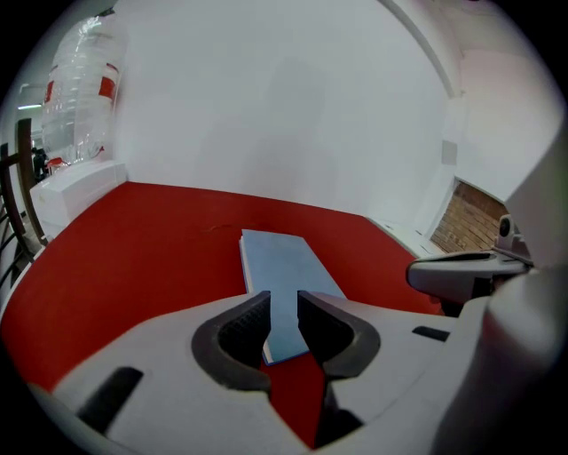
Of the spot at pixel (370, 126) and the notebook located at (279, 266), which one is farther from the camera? The spot at pixel (370, 126), it's more distant.
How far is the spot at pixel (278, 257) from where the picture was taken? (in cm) It's 22.7 cm away.
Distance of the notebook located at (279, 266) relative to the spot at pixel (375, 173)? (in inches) Looks like 27.6 in.
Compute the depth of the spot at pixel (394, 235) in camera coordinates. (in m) Roughly 0.601 m.
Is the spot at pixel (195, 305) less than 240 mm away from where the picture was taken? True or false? True.
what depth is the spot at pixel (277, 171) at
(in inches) It's roughly 18.5 in from the lens.
